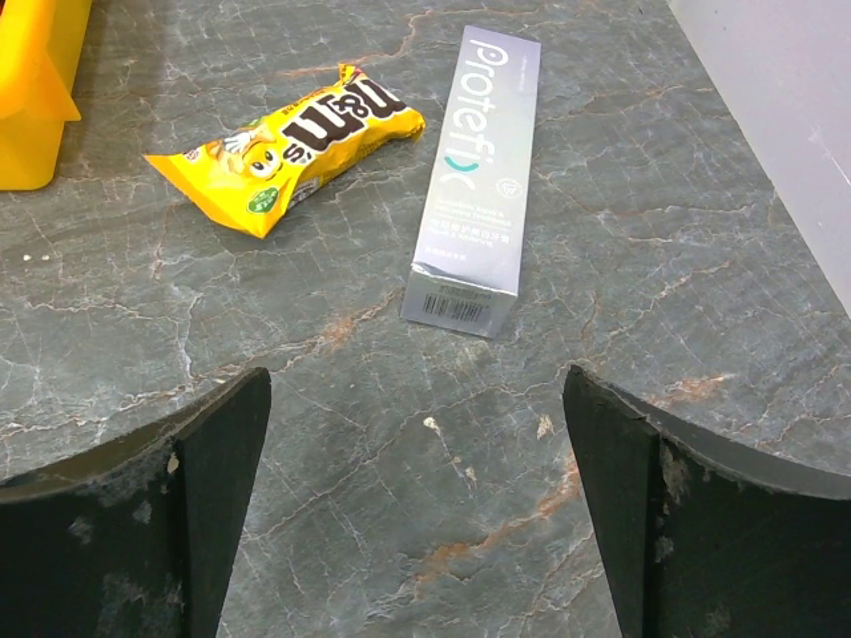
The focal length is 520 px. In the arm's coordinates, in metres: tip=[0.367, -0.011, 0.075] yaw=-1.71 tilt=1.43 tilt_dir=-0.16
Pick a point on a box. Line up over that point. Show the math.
Box: at (466, 269)
Going straight down, the gripper lands at: (392, 450)
Offset right in the picture ≈ 0.023 m
Offset up in the picture ≈ 0.060 m
Picture right, in the arm's axes = (cos(yaw), sin(yaw)) = (cos(-1.71), sin(-1.71)) = (-0.139, -0.990)
Picture up, in the arm's axes = (-sin(yaw), cos(yaw)) = (0.990, -0.139)
Move = offset right × picture right + offset up × picture up = 0.023 × (-0.139, -0.990) + 0.060 × (0.990, -0.139) = (0.056, -0.031) m
New position = tip + move = (0.367, -0.011) + (0.056, -0.031) = (0.423, -0.042) m
Distance to move = √(0.056² + (-0.031)²) = 0.064 m
Lined up already (within 0.02 m)? 0.064 ≥ 0.02, so no
